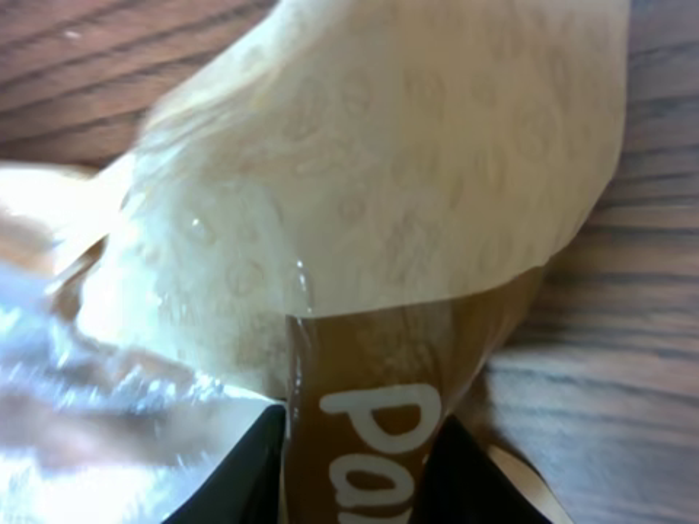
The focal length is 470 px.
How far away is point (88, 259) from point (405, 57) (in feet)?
0.313

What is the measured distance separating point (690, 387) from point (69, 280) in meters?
0.152

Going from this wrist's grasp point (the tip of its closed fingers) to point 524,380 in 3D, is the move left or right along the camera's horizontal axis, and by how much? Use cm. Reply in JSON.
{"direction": "right", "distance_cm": 3.4}

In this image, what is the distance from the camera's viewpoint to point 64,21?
109 mm

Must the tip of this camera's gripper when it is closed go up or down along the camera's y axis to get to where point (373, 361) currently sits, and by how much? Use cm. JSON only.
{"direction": "up", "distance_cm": 1.9}

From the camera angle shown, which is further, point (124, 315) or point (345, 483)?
point (124, 315)

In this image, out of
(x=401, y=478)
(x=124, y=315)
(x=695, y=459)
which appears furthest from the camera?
(x=124, y=315)

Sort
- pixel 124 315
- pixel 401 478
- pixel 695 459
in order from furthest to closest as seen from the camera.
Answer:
1. pixel 124 315
2. pixel 695 459
3. pixel 401 478

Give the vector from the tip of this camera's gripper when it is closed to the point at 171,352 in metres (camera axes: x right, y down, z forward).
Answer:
(-0.049, -0.012, 0.025)

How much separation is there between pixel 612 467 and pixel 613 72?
0.085 m

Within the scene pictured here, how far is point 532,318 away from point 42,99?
127 mm

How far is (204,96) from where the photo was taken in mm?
102

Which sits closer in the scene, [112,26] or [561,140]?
[561,140]

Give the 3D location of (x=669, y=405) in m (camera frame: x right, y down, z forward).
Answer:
(0.067, 0.030, 0.096)

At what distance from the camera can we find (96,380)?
137 millimetres

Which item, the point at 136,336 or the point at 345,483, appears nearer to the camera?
the point at 345,483

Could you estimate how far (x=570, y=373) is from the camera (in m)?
0.100

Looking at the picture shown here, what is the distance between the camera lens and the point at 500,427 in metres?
0.110

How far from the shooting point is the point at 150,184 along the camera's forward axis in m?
0.109

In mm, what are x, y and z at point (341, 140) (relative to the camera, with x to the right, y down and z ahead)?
(-1, -22, 86)

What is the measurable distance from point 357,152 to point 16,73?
9.2 cm

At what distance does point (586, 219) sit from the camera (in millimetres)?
89

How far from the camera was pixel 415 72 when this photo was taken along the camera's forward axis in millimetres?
82

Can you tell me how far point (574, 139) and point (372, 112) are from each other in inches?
1.46

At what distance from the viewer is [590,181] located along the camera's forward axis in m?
0.086

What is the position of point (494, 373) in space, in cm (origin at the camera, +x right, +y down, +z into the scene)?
(3.3, 2.5, 10.6)

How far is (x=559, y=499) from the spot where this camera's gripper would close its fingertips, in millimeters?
54
